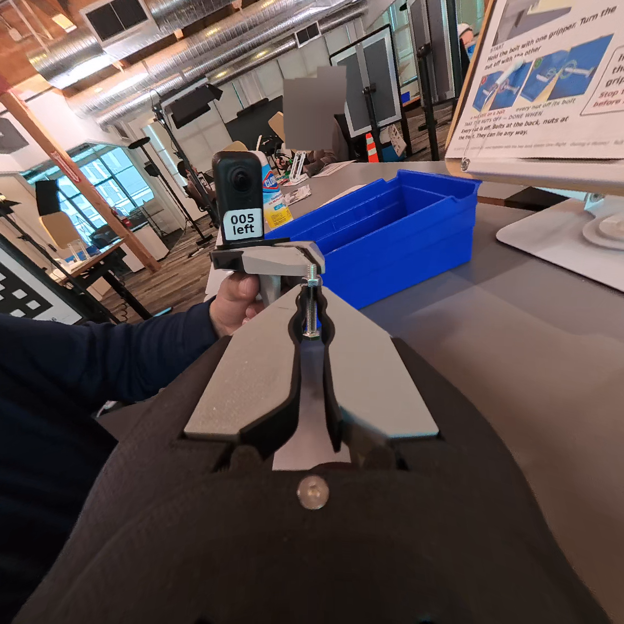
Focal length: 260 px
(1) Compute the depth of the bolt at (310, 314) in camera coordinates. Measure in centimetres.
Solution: 13.4 centimetres.
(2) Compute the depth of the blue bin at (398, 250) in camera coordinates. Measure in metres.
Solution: 0.319 metres.
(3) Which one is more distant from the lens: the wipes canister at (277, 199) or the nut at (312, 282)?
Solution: The wipes canister.
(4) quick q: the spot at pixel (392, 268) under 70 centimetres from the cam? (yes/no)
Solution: Yes.
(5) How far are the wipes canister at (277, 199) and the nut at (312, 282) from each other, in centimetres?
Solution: 75.1 centimetres.
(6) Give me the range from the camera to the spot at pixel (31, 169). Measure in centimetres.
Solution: 462.3 centimetres.
